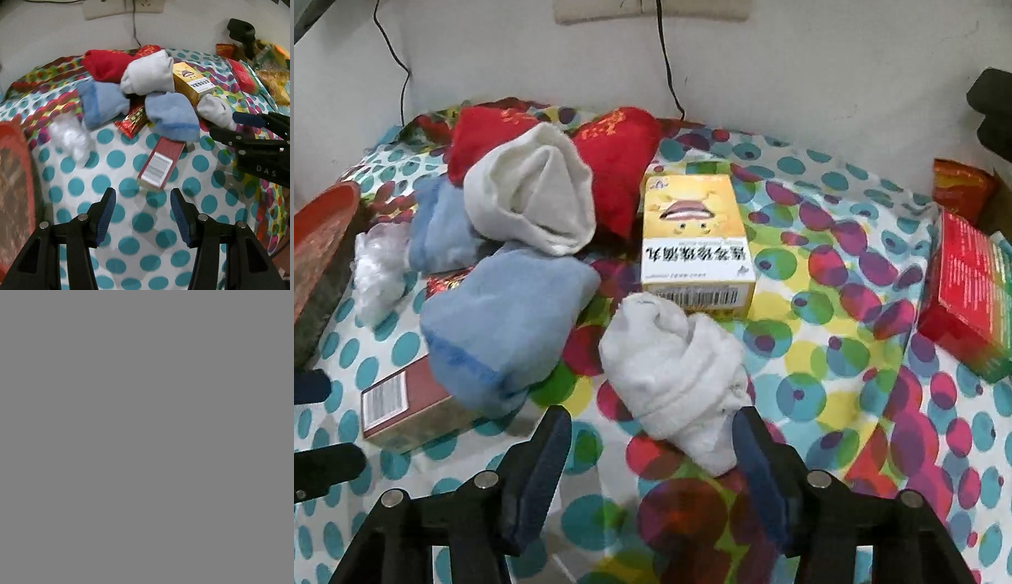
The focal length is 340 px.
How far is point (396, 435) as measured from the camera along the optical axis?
0.112 meters

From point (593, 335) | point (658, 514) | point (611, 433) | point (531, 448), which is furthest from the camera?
point (593, 335)

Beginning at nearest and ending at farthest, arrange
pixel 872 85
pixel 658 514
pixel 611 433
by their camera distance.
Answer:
pixel 658 514, pixel 611 433, pixel 872 85

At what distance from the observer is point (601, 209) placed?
0.172 meters

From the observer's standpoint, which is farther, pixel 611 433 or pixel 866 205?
pixel 866 205

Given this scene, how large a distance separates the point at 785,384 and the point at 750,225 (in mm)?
106

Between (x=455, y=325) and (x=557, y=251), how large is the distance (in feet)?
0.188

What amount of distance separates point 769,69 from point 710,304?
0.213 meters

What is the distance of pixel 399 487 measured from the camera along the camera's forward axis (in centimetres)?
11.4

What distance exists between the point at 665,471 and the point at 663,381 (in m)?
0.043

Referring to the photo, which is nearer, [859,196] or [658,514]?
[658,514]

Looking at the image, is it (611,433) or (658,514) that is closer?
(658,514)

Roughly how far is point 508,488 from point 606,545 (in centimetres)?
6.5

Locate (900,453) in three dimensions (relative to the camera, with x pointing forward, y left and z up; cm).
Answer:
(11.4, -11.7, -7.2)

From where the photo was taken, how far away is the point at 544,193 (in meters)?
0.136

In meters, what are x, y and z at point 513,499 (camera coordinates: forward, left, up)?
(0.064, 0.033, -0.048)

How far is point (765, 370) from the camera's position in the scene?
14.7 centimetres

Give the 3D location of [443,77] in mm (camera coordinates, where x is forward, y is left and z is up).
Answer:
(302, 257, 278)

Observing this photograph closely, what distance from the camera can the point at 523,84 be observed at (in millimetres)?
300

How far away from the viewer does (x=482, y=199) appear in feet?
0.416

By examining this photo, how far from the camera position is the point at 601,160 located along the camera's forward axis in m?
0.182

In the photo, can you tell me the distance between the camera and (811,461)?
0.375 ft

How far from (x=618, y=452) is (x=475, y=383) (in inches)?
2.51
